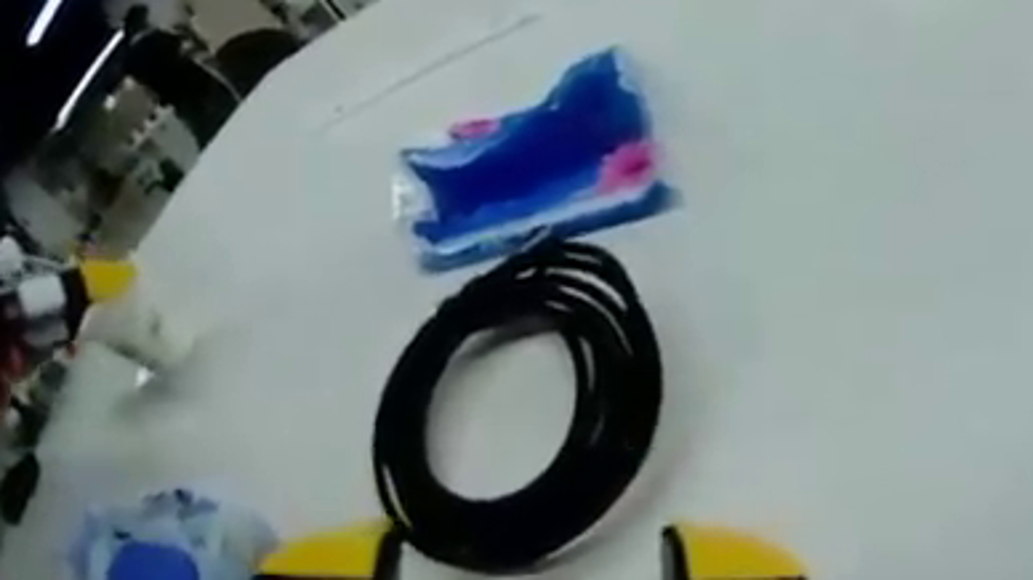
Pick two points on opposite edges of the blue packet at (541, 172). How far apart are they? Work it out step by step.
Real size ≈ 12.8 cm
Edges: (411, 238), (647, 120)
Size in the image = √((647 - 411)² + (238 - 120)²) = 264 px
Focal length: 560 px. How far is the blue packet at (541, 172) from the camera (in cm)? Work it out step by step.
Depth = focal length × real size / size in the image = 560 × 12.8 / 264 = 27.2 cm
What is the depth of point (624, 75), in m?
0.228
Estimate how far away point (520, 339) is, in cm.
21.3
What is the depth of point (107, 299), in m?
0.301
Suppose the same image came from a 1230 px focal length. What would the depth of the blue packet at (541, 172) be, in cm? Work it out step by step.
Depth = focal length × real size / size in the image = 1230 × 12.8 / 264 = 59.6 cm
